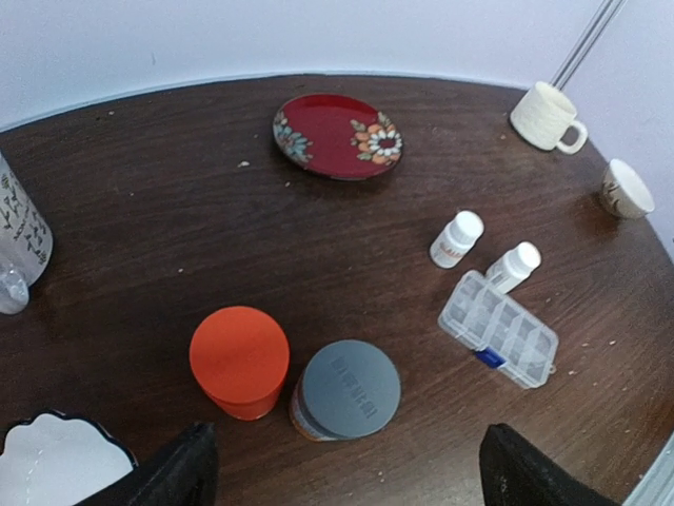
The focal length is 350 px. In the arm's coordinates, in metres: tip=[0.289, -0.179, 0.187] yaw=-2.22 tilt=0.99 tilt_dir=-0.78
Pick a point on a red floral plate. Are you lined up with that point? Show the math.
Red floral plate: pixel (335, 136)
Where the gripper would land if lowered vertically: (301, 453)
Gap right in the image ≈ 0.013 m
Gap up in the image ≈ 0.343 m
Image right, in the arm's axes = (cos(yaw), sin(yaw)) = (cos(-2.22), sin(-2.22)) = (-0.605, -0.797)
Image up, in the arm's axes = (-sin(yaw), cos(yaw)) = (0.797, -0.605)
Move = gap right × image right + gap up × image up = 0.013 × (-0.605, -0.797) + 0.343 × (0.797, -0.605) = (0.266, -0.218) m
New position = tip + move = (0.289, -0.179) + (0.266, -0.218) = (0.555, -0.397) m
Length of the move = √(0.266² + (-0.218)²) = 0.344 m
Lined up (within 0.02 m)? 0.344 ≥ 0.02, so no
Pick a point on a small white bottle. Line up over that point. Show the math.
Small white bottle: pixel (457, 237)
Where the gripper would land if lowered vertically: (301, 453)
Gap right in the image ≈ 0.129 m
Gap up in the image ≈ 0.187 m
Image right, in the arm's axes = (cos(yaw), sin(yaw)) = (cos(-2.22), sin(-2.22)) = (-0.605, -0.797)
Image up, in the arm's axes = (-sin(yaw), cos(yaw)) = (0.797, -0.605)
Move = gap right × image right + gap up × image up = 0.129 × (-0.605, -0.797) + 0.187 × (0.797, -0.605) = (0.071, -0.216) m
New position = tip + move = (0.289, -0.179) + (0.071, -0.216) = (0.360, -0.395) m
Length of the move = √(0.071² + (-0.216)²) = 0.227 m
Lined up to begin with (within 0.02 m)? 0.227 ≥ 0.02, so no
